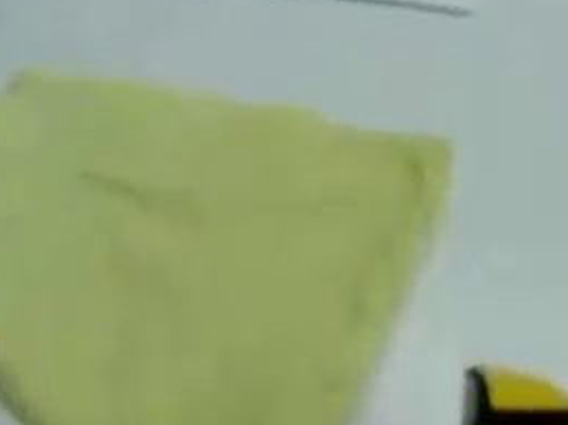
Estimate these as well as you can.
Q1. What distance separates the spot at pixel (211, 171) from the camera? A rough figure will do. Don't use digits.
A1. Ten inches.

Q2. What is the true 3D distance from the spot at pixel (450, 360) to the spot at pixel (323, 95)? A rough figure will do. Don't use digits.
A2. Seven inches.

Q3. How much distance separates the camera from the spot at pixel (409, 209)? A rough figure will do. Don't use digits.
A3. Nine inches.

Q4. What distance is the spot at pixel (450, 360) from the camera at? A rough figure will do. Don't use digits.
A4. Seven inches.

